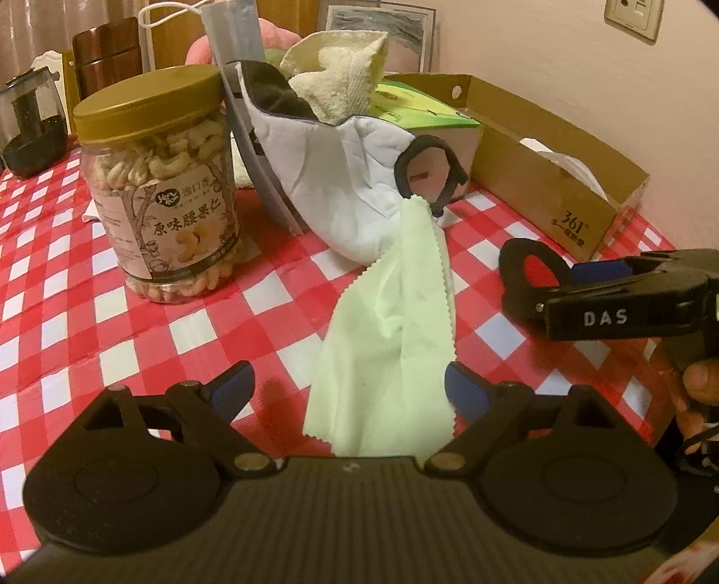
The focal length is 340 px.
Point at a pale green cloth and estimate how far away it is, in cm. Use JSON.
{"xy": [396, 342], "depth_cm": 18.4}
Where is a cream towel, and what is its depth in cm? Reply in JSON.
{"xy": [346, 86], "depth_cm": 20.4}
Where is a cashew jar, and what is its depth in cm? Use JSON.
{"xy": [166, 189], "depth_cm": 15.4}
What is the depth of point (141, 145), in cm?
13.4
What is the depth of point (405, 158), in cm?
21.7
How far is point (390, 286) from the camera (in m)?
0.196
